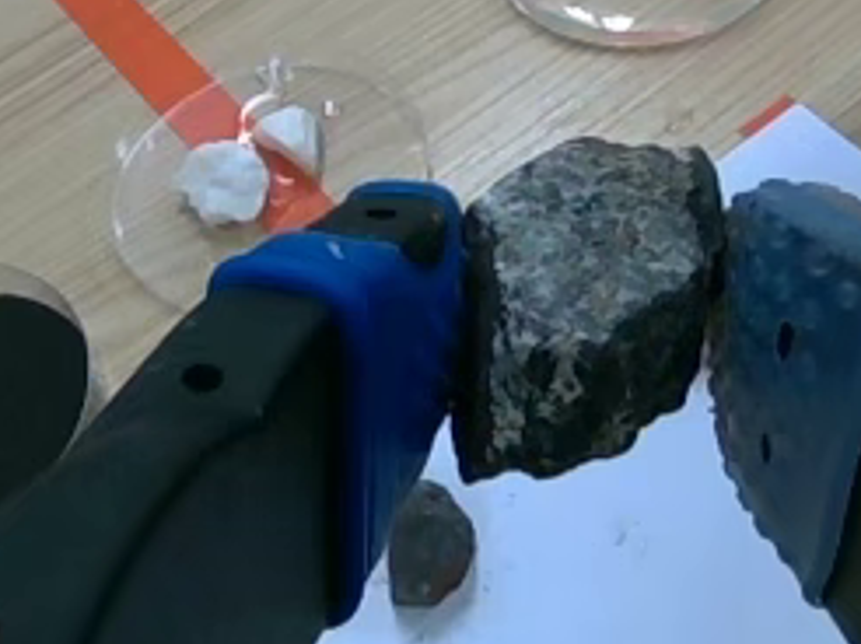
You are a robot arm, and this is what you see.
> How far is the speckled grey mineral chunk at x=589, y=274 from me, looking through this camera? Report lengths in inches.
5.3
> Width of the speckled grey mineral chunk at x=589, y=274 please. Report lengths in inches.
0.9
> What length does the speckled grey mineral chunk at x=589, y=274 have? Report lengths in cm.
3.4
